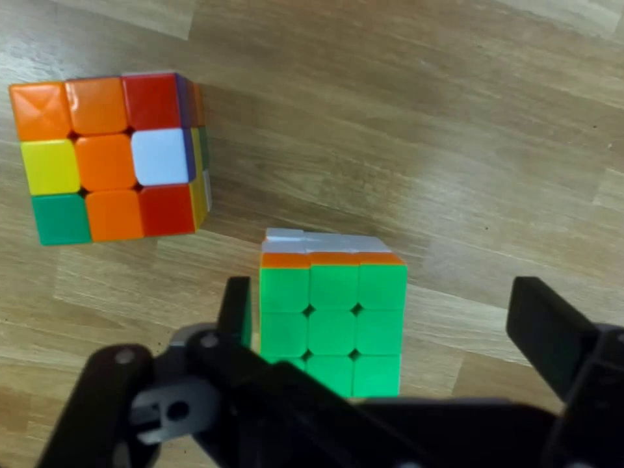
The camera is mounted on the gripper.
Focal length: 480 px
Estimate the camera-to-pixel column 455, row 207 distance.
roughly 237 millimeters
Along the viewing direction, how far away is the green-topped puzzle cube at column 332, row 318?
roughly 183 millimeters
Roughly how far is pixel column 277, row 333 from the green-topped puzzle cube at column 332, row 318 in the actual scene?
roughly 22 millimeters
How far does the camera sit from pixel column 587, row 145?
roughly 234 millimeters
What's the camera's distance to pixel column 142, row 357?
roughly 106 millimeters
